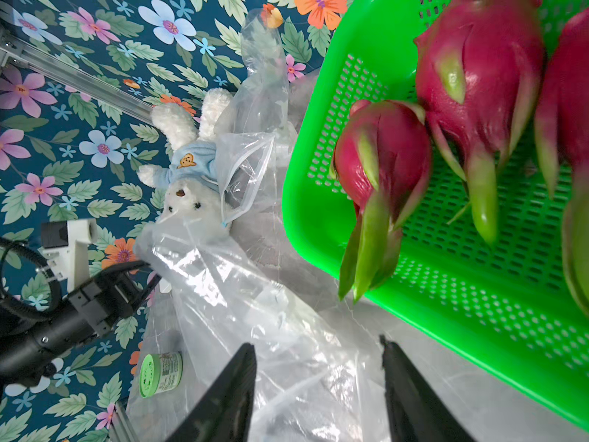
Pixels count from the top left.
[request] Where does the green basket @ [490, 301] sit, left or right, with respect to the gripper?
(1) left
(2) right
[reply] (2) right
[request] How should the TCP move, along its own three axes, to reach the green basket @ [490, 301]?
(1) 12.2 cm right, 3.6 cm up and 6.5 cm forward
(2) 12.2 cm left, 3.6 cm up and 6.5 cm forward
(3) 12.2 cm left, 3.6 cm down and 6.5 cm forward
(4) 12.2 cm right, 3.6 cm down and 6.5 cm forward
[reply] (4) 12.2 cm right, 3.6 cm down and 6.5 cm forward
